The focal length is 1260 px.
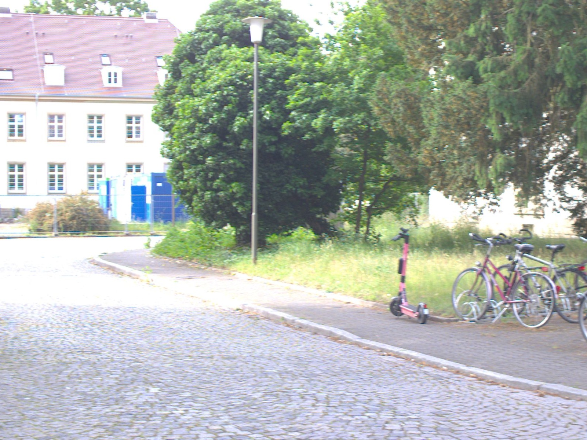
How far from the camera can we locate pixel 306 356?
12.9 m

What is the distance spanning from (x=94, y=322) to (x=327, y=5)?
16.5 metres

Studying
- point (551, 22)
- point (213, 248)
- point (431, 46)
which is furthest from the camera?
point (213, 248)

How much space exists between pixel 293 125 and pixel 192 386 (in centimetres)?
1937

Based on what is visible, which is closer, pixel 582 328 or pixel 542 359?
pixel 542 359

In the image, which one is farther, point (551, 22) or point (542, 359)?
point (551, 22)

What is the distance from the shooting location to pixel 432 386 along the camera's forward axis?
11.1 metres

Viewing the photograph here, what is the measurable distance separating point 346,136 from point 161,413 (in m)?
20.4

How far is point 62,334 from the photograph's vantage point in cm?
1494

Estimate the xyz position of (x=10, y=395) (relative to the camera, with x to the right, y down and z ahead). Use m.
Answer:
(-2.29, 1.41, 10.17)

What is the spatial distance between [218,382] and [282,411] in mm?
1744

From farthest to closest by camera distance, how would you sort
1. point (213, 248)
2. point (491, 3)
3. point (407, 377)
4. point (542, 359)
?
point (213, 248), point (491, 3), point (542, 359), point (407, 377)

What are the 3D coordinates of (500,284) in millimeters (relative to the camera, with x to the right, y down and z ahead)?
(2646, 816, 16060)

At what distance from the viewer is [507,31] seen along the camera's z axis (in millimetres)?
22672

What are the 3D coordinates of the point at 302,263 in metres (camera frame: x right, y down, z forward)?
(0.19, 0.87, 25.33)

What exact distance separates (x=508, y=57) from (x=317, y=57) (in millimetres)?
8308

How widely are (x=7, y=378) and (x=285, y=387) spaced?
2.59 meters

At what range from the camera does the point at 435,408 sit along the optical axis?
964 centimetres

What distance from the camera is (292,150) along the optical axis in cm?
2983

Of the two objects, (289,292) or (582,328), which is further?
(289,292)

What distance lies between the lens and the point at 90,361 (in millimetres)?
12229

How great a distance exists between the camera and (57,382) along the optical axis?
10902 millimetres

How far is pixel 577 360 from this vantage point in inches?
492
